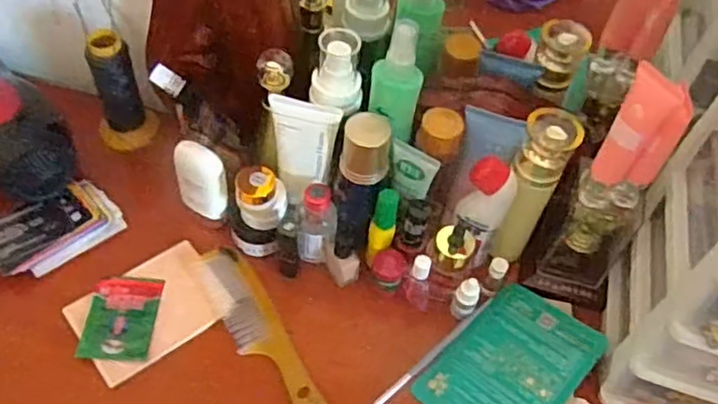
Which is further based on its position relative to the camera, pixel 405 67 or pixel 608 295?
pixel 608 295

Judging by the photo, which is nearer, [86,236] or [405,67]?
[405,67]

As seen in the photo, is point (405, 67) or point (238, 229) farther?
point (238, 229)

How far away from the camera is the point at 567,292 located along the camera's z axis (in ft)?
2.045

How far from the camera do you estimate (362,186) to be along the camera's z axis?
573mm

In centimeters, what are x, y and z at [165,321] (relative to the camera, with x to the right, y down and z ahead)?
(-16.6, 10.2, 57.2)

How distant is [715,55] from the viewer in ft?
1.766

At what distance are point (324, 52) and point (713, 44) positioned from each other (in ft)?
1.038

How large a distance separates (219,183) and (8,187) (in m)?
0.191

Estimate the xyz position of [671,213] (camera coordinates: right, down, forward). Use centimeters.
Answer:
(24.3, 0.9, 51.9)

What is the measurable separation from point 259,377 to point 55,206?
25.1cm

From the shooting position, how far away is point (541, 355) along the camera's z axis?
56.5 cm

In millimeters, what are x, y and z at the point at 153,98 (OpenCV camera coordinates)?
(-206, -104, 670)

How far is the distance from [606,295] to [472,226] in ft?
0.473

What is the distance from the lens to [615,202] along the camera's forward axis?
0.546 meters

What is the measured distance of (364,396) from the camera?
1.841 feet

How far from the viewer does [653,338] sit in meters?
0.503

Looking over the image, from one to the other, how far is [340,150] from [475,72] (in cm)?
15.4

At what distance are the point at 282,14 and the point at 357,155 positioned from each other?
5.68 inches

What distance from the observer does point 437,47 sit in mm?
618

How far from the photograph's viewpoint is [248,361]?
0.557 m
